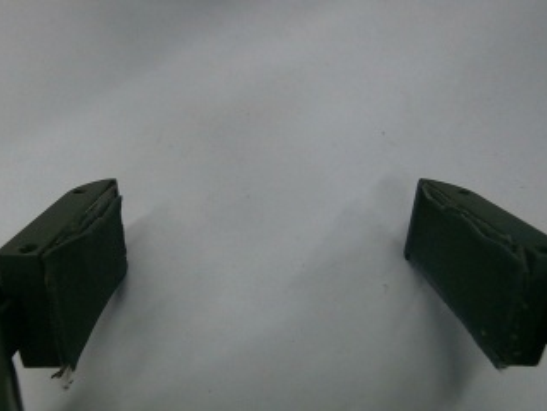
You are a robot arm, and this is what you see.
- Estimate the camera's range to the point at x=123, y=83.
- 12.8 cm
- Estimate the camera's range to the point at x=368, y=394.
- 9.1 cm
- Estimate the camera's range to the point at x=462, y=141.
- 12.6 cm
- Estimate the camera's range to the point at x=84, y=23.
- 14.1 cm
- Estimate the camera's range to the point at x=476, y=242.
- 7.2 cm
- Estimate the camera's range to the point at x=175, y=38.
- 13.9 cm
